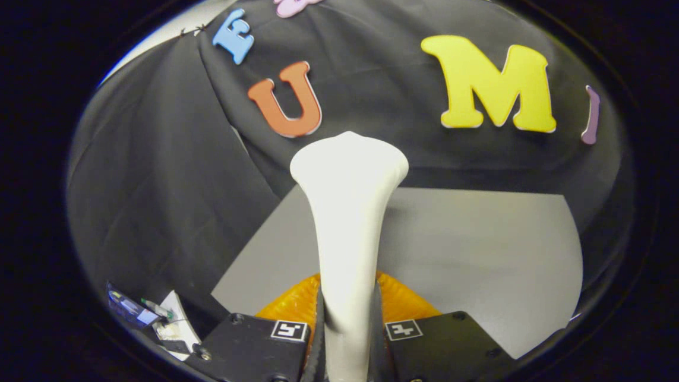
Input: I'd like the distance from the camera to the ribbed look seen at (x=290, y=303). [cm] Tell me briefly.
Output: Somewhere near 9 centimeters.
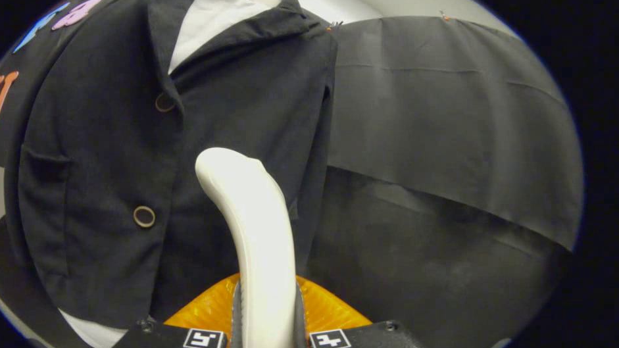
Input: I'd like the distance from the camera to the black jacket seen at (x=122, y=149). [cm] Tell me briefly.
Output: Somewhere near 13 centimeters.
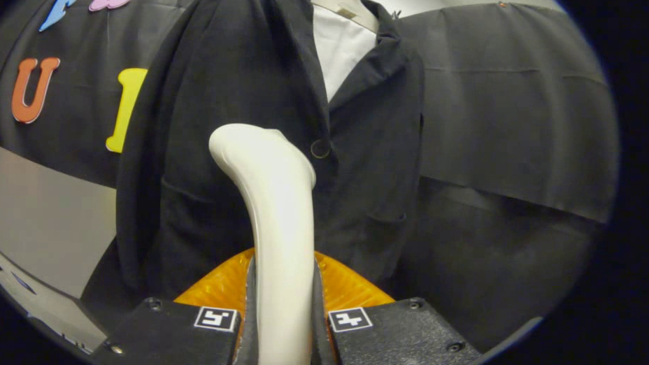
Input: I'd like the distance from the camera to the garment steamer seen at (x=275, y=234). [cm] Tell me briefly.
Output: Somewhere near 11 centimeters.
